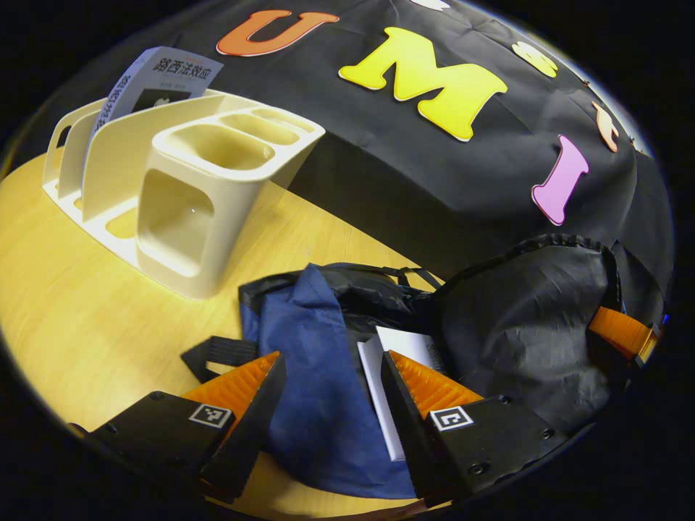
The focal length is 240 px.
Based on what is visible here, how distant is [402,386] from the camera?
3.75 inches

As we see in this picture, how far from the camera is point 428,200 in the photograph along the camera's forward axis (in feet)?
1.600

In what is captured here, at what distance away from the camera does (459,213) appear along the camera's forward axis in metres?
0.494

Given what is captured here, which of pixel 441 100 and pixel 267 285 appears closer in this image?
pixel 267 285

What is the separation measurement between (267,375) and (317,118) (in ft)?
1.664

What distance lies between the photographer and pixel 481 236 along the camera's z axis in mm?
521

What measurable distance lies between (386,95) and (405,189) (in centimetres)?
25.5

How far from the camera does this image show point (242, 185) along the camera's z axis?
13.3 cm

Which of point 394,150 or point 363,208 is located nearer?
point 394,150

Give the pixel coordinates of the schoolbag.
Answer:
[313, 391]

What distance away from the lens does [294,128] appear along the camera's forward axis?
0.784 feet

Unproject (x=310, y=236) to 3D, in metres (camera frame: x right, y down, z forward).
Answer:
(-0.066, -0.050, 0.408)

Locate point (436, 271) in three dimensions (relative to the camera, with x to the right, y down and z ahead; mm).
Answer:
(254, 36, 615)

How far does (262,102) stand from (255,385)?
56.4 cm

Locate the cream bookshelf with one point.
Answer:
[198, 195]

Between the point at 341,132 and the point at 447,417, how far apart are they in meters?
0.516

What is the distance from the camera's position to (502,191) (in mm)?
443

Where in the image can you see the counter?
(75, 305)

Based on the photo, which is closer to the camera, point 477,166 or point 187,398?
point 187,398

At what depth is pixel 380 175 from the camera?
18.25 inches
